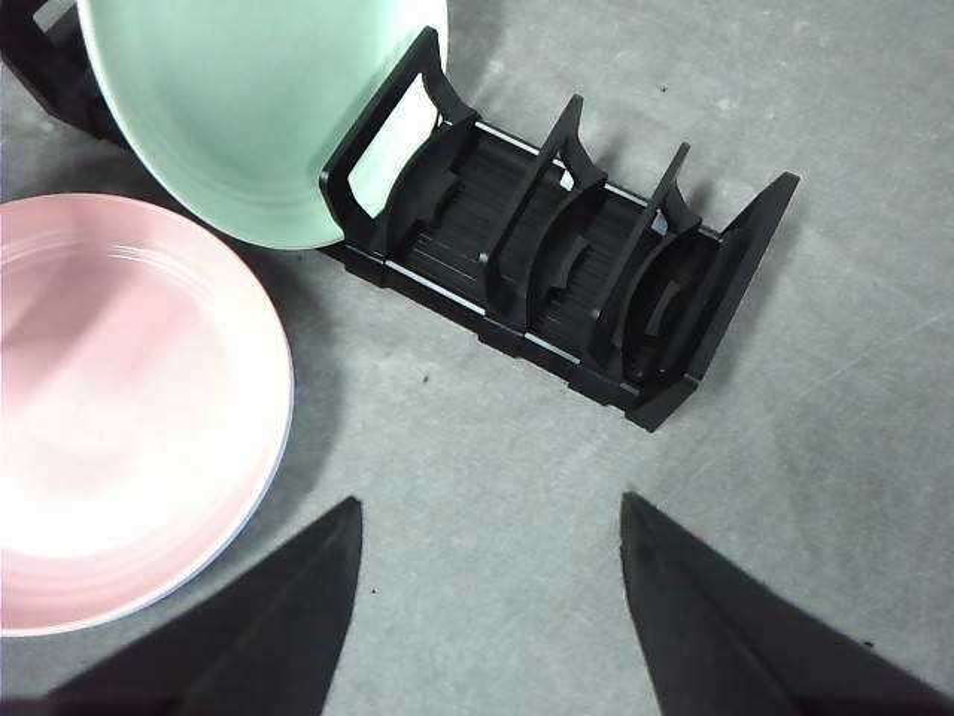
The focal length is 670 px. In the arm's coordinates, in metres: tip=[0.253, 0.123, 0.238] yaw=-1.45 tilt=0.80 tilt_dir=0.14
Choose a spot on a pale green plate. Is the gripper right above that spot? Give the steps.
Pale green plate: pixel (255, 105)
Going straight down, the gripper lands at: (497, 606)
Error right in the image ≈ -0.115 m
Error up in the image ≈ 0.217 m
Image right, in the arm's axes = (cos(yaw), sin(yaw)) = (cos(-1.45), sin(-1.45)) = (0.121, -0.993)
Image up, in the arm's axes = (-sin(yaw), cos(yaw)) = (0.993, 0.121)
Move = error right × image right + error up × image up = -0.115 × (0.121, -0.993) + 0.217 × (0.993, 0.121) = (0.202, 0.140) m
New position = tip + move = (0.253, 0.123) + (0.202, 0.140) = (0.455, 0.263) m
Distance to move = √(0.202² + 0.140²) = 0.246 m
Lined up (within 0.02 m)? 0.246 ≥ 0.02, so no
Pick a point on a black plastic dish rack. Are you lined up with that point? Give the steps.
Black plastic dish rack: pixel (574, 275)
Going straight down, the gripper lands at: (497, 606)
Error right in the image ≈ 0.039 m
Error up in the image ≈ 0.152 m
Image right, in the arm's axes = (cos(yaw), sin(yaw)) = (cos(-1.45), sin(-1.45)) = (0.121, -0.993)
Image up, in the arm's axes = (-sin(yaw), cos(yaw)) = (0.993, 0.121)
Move = error right × image right + error up × image up = 0.039 × (0.121, -0.993) + 0.152 × (0.993, 0.121) = (0.156, -0.020) m
New position = tip + move = (0.253, 0.123) + (0.156, -0.020) = (0.409, 0.103) m
Distance to move = √(0.156² + (-0.020)²) = 0.157 m
Lined up (within 0.02 m)? 0.157 ≥ 0.02, so no
